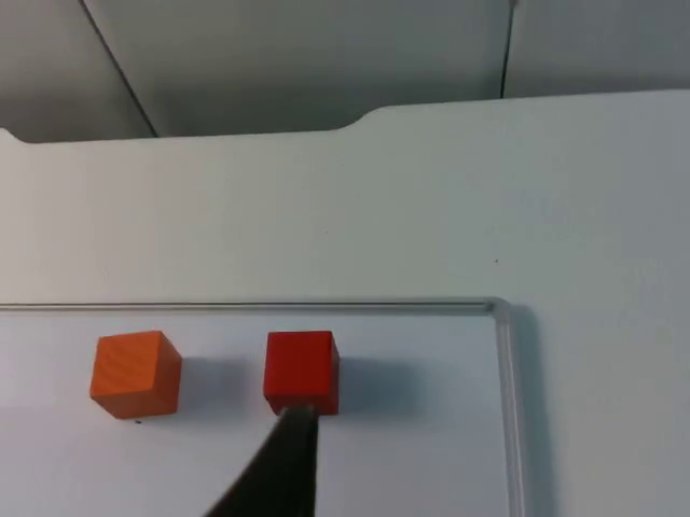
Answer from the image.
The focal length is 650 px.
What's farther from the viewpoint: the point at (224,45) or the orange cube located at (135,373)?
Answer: Probably the point at (224,45).
